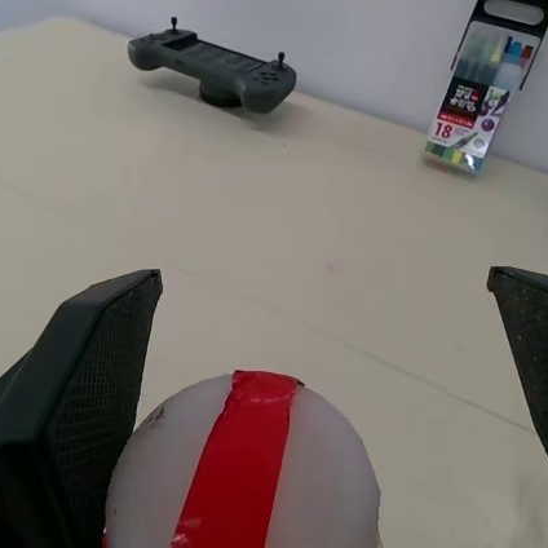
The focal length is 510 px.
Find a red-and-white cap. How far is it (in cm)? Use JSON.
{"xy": [244, 469], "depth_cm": 6.7}
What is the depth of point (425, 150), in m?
0.574
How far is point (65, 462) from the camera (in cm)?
6.2
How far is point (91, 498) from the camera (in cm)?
6.8
